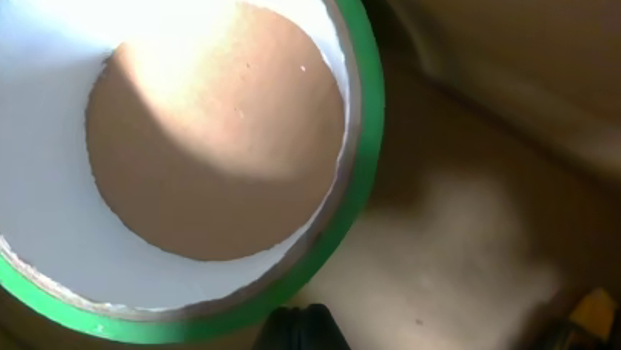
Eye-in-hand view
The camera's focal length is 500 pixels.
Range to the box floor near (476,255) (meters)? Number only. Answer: 0.138
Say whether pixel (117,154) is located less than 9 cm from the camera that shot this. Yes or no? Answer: no
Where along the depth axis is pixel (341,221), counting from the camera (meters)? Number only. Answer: 0.092
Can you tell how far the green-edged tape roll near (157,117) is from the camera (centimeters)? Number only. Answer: 13.7
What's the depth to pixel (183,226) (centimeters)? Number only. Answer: 13.7
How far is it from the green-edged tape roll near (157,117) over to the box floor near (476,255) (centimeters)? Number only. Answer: 9.6
